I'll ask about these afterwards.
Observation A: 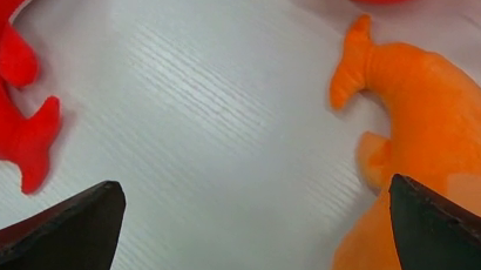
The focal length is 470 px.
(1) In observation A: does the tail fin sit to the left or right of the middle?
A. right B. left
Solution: A
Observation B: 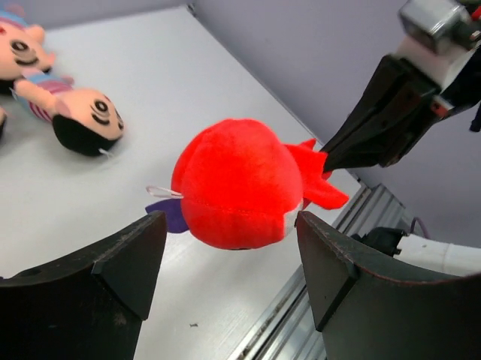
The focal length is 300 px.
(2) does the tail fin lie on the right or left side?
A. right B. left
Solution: A
